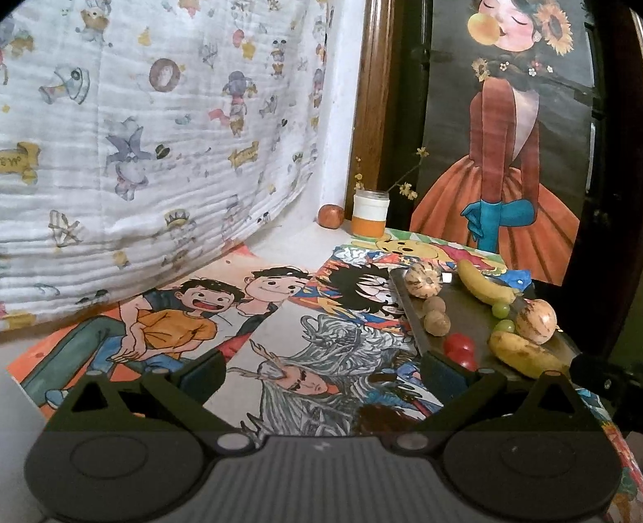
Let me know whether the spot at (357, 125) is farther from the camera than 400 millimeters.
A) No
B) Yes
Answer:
B
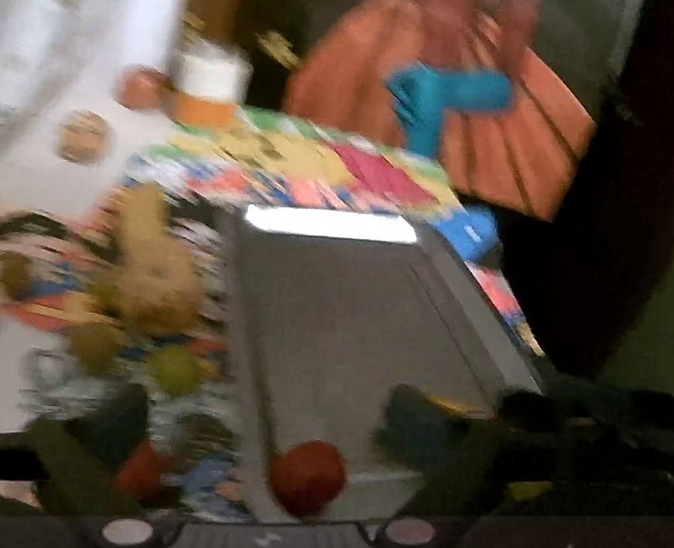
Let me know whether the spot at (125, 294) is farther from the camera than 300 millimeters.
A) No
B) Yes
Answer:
A
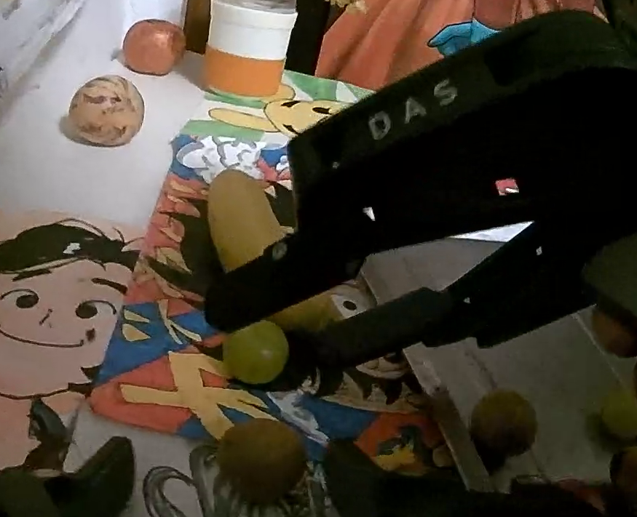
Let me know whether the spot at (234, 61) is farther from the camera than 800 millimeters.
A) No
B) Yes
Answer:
A
